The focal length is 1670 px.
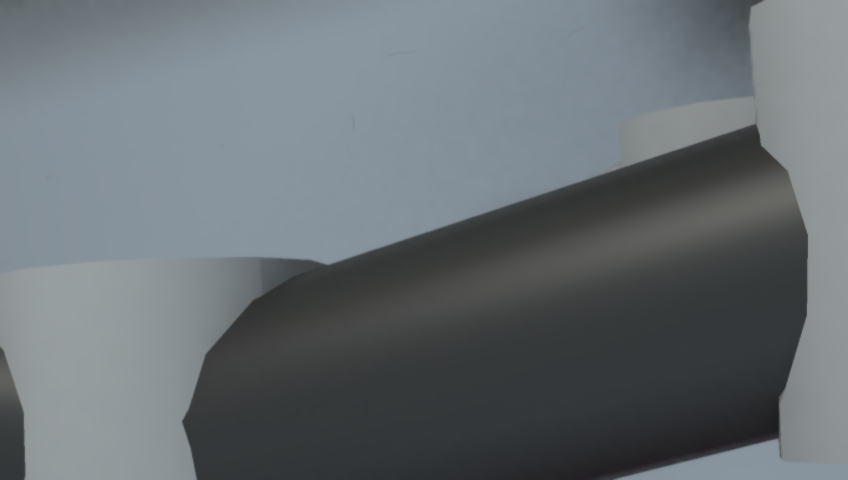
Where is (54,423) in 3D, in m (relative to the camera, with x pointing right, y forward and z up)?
(-0.107, 0.483, -0.053)

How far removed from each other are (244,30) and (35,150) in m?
0.113

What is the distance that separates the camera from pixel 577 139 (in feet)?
2.598

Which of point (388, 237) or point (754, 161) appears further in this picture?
point (388, 237)

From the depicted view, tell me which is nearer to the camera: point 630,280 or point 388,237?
point 630,280

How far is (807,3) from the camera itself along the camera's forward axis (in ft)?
1.321

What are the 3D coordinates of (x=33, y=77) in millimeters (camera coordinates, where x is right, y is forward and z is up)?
(-184, 783, 76)

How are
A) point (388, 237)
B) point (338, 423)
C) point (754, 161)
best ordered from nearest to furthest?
point (754, 161) < point (338, 423) < point (388, 237)

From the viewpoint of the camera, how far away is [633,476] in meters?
0.778

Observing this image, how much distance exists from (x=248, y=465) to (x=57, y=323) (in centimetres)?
7.1

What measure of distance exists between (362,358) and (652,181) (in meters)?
0.092

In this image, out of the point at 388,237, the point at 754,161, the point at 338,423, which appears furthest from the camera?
the point at 388,237

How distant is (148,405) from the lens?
1.567 feet

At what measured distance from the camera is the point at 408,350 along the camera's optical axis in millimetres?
448

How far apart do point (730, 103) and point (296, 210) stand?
273 millimetres

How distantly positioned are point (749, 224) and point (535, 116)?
38.5 cm

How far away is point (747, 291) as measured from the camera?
1.344ft

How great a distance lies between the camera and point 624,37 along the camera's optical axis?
79.8 centimetres

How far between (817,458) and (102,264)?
209mm

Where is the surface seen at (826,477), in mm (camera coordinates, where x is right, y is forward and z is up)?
(189, 782, -112)

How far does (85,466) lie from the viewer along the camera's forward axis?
1.569 feet

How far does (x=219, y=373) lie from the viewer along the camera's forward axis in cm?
47.7
